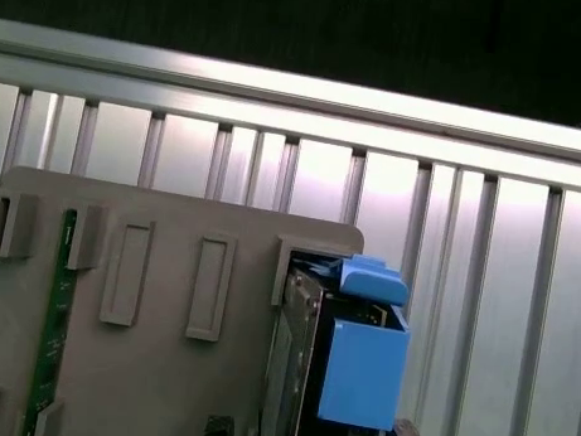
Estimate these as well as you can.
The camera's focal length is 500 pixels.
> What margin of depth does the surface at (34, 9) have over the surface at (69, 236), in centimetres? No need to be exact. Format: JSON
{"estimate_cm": 84}
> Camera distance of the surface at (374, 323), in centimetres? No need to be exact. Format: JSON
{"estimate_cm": 13}
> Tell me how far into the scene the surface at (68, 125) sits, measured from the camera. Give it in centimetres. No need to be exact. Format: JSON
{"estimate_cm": 28}
